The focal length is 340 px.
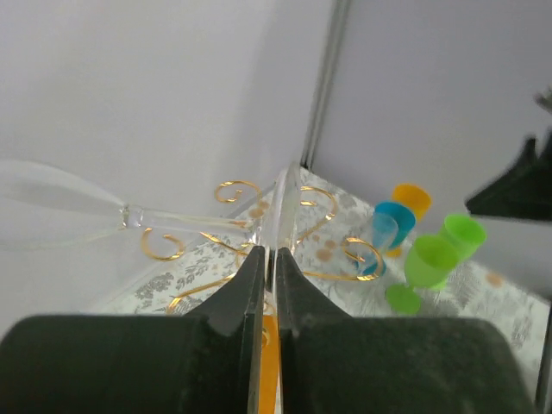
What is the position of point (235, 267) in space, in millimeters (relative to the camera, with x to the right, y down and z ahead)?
(-93, 124, 740)

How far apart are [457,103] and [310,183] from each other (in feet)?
1.385

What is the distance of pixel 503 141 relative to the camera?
2.327 feet

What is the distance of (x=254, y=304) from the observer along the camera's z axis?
3.38 inches

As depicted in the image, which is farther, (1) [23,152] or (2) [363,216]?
(2) [363,216]

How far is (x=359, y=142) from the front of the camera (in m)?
0.932

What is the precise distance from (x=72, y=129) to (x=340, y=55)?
65.4cm

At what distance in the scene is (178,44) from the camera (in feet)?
1.610

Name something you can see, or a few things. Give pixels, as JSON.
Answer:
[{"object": "clear wine glass", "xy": [60, 203]}]

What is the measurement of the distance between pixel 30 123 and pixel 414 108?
0.749m

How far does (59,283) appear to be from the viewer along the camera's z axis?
532 millimetres

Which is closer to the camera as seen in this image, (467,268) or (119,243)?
(119,243)

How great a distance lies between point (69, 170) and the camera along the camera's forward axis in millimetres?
452

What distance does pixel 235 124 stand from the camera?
0.698 metres

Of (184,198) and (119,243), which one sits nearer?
(119,243)

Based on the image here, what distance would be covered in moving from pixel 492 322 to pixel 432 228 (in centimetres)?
28.5

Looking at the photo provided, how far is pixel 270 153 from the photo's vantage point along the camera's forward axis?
0.879 meters

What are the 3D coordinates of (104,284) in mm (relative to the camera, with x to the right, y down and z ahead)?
(-322, 136, 619)
